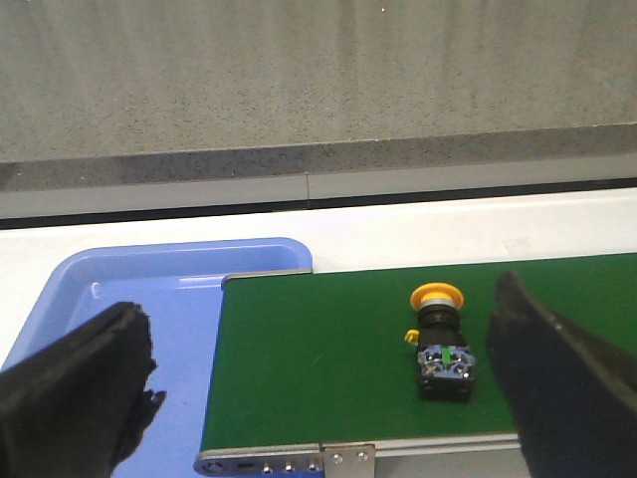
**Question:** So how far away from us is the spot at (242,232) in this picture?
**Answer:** 0.561 m

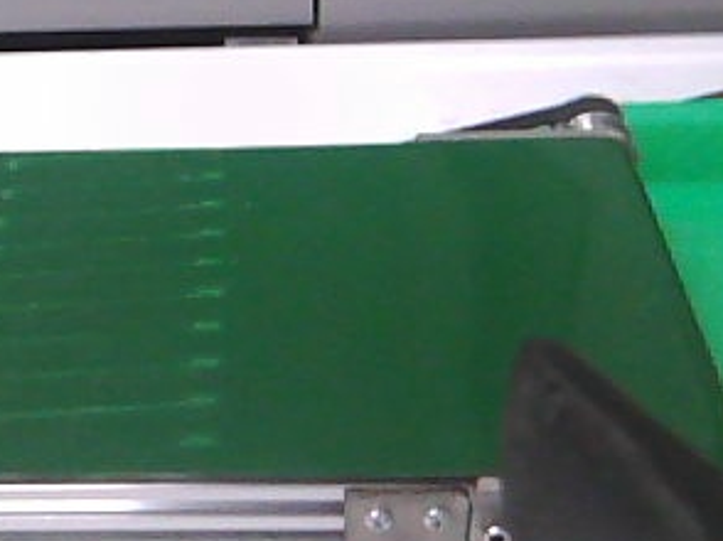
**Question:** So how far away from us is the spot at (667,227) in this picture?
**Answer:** 0.519 m

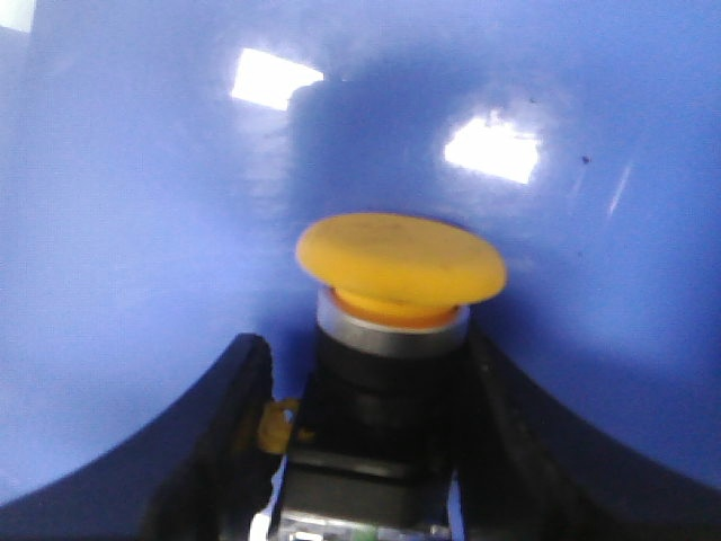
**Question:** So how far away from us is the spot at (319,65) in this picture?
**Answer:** 0.110 m

